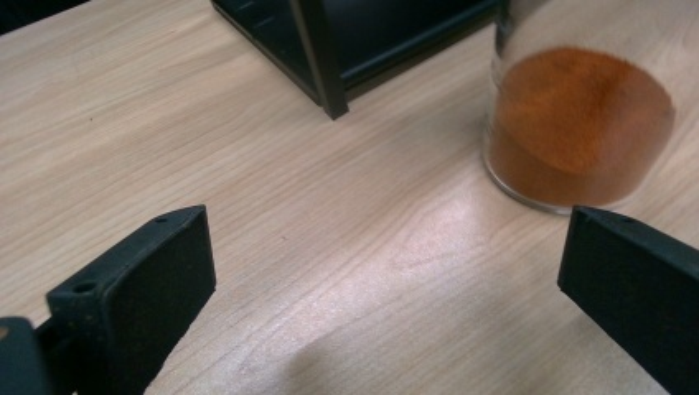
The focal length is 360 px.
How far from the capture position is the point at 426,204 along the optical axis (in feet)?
0.564

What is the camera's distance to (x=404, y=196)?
0.578 ft
